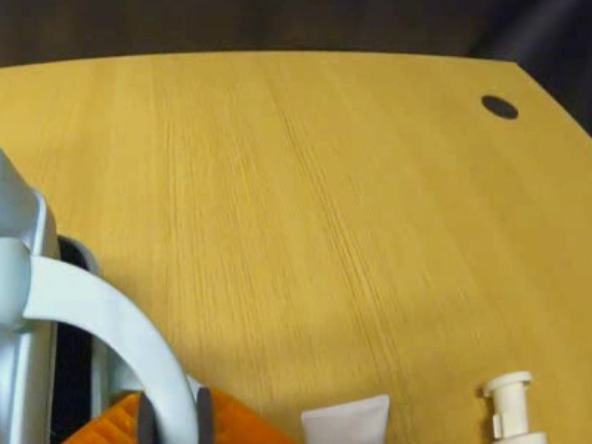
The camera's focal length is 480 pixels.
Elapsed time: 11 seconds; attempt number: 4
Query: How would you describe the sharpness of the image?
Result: Somewhat soft and slightly blurry.
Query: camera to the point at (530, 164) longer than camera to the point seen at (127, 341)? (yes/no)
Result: yes
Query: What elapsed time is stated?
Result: 11 seconds
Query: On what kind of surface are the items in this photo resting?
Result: The items are resting on a light brown tabletop with a wood grain.
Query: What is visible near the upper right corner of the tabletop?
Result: It is a dark oval spot that resembles a cable hole in the tabletop.
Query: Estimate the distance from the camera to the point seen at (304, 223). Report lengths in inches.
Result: 14.6in
